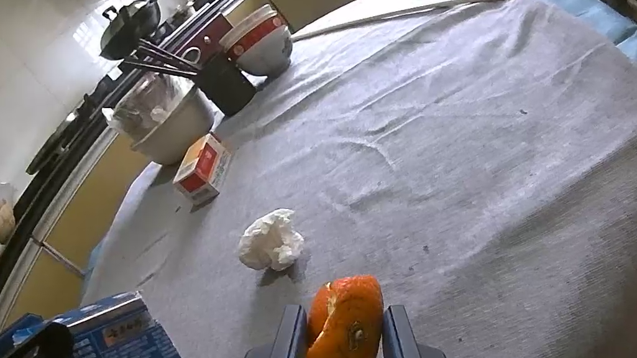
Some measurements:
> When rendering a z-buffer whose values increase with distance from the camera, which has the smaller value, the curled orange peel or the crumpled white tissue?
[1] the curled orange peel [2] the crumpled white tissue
1
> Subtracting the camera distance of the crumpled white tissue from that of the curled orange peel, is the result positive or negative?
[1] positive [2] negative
2
